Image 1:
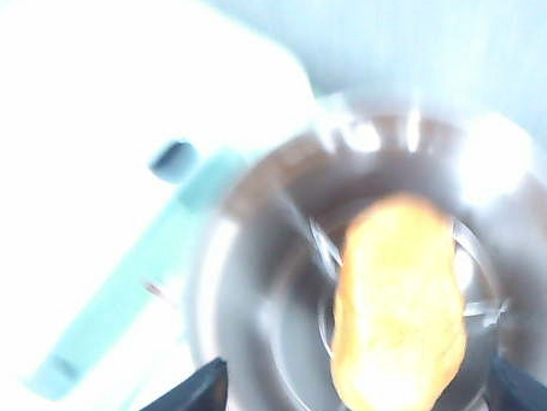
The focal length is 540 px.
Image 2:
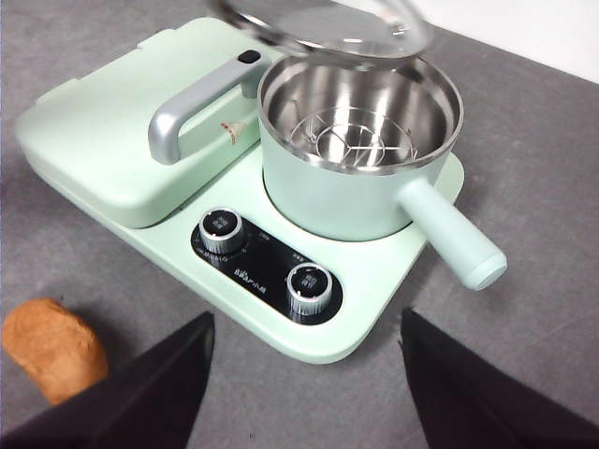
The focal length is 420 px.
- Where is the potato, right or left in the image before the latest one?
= right
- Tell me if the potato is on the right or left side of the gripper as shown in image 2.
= left
